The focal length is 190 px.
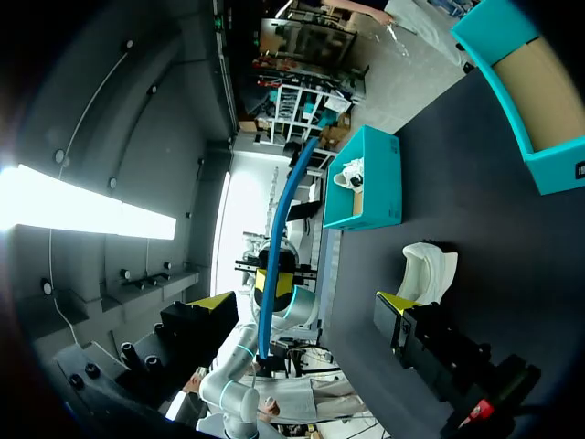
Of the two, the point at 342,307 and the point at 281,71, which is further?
the point at 281,71

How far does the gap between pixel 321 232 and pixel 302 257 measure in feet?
2.230

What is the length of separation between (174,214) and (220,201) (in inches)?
50.27

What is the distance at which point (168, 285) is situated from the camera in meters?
2.769

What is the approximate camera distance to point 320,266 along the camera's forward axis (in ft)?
4.542

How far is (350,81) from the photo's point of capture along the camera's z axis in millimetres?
2554

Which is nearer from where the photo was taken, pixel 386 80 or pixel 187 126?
pixel 386 80

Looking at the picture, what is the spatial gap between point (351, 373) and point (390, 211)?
0.662 metres

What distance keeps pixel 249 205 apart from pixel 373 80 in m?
3.814

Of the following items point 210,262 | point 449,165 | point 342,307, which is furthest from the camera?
point 210,262

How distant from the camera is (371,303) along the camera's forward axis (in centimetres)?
61.0

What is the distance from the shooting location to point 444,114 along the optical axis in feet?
1.107

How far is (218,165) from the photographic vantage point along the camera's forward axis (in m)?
4.579

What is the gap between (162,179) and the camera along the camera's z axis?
2.821m

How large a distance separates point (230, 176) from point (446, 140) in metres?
4.972

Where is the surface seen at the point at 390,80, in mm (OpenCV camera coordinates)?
(1079, -1858, 1786)

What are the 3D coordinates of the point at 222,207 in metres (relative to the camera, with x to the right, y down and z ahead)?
(-2.132, -0.452, 4.513)

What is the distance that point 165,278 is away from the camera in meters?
2.971

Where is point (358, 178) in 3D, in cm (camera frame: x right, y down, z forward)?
(19.4, -17.4, 69.1)

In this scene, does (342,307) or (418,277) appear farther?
(342,307)

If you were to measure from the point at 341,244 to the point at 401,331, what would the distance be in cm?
91.9

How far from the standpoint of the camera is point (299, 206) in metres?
1.504

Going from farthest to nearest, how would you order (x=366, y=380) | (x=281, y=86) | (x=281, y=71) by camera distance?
(x=281, y=86), (x=281, y=71), (x=366, y=380)
